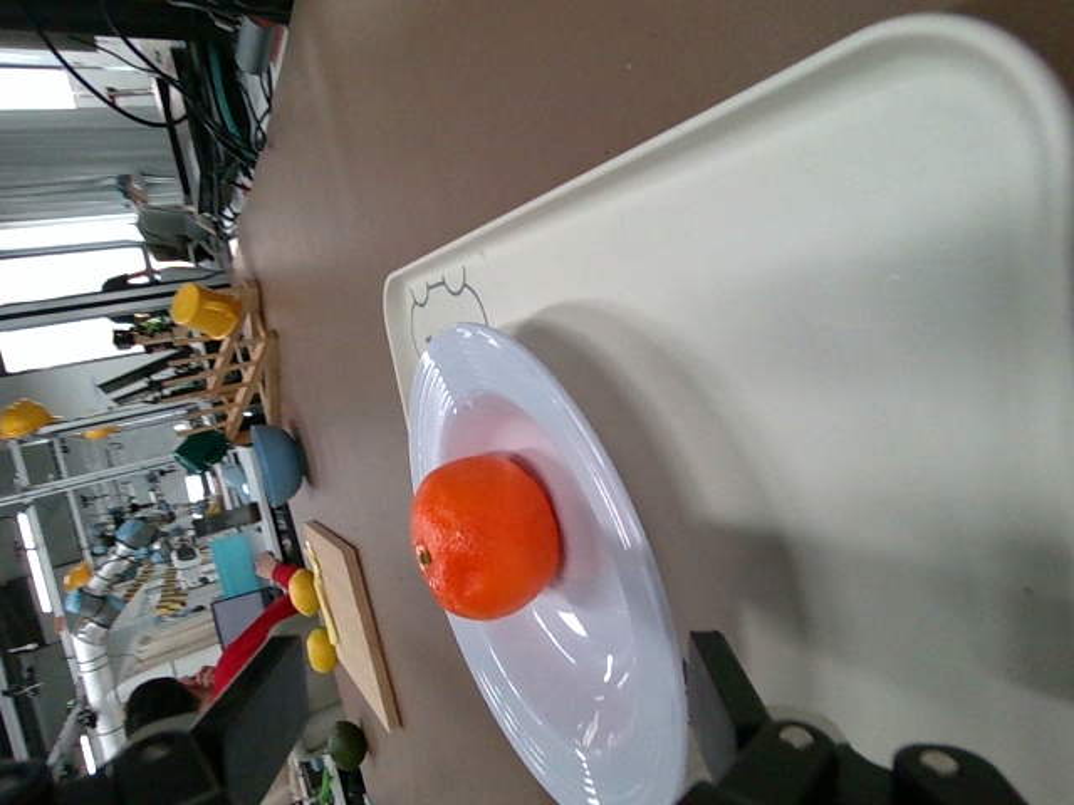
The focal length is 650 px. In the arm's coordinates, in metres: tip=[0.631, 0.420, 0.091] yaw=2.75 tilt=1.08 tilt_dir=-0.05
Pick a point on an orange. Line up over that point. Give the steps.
Orange: pixel (482, 519)
Going straight down, the gripper lands at: (741, 538)
Offset right in the picture ≈ -0.104 m
Offset up in the picture ≈ -0.036 m (measured in the arm's xy plane; from this camera angle, the point appears above the landing spot)
Picture right, in the arm's axes = (cos(yaw), sin(yaw)) = (cos(2.75), sin(2.75)) = (-0.924, 0.382)
Picture up, in the arm's axes = (-sin(yaw), cos(yaw)) = (-0.382, -0.924)
Move = offset right · picture right + offset up · picture up = -0.104 · (-0.924, 0.382) + (-0.036) · (-0.382, -0.924) = (0.110, -0.006) m
Target = tip + move = (0.631, 0.420) + (0.110, -0.006) = (0.741, 0.414) m
Length of the move = √(0.110² + (-0.006)²) = 0.110 m
Lined up to begin with (within 0.02 m)? 0.110 ≥ 0.02, so no
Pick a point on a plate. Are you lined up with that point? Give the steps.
Plate: pixel (576, 671)
Going straight down, the gripper lands at: (741, 538)
Offset right in the picture ≈ -0.087 m
Offset up in the picture ≈ -0.131 m
Picture right, in the arm's axes = (cos(yaw), sin(yaw)) = (cos(2.75), sin(2.75)) = (-0.924, 0.382)
Picture up, in the arm's axes = (-sin(yaw), cos(yaw)) = (-0.382, -0.924)
Move = offset right · picture right + offset up · picture up = -0.087 · (-0.924, 0.382) + (-0.131) · (-0.382, -0.924) = (0.130, 0.088) m
Target = tip + move = (0.631, 0.420) + (0.130, 0.088) = (0.761, 0.508) m
Length of the move = √(0.130² + 0.088²) = 0.157 m
Lined up (within 0.02 m)? 0.157 ≥ 0.02, so no
